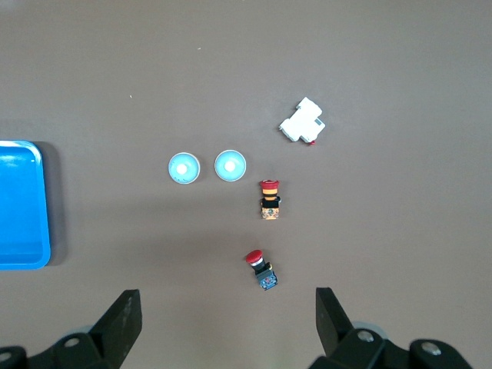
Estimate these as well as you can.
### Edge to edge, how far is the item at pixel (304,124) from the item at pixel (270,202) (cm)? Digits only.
8.3

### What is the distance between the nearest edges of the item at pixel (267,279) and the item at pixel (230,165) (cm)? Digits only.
15.2

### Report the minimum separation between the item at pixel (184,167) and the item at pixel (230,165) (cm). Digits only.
3.0

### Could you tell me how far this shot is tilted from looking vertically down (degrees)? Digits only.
6

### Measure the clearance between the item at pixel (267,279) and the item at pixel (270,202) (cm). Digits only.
7.0

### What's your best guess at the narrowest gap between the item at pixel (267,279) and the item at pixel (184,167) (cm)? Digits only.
18.9

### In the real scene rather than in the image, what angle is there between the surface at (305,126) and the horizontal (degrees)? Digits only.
1

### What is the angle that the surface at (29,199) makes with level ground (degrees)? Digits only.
1

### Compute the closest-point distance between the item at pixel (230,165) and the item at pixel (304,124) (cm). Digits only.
9.1

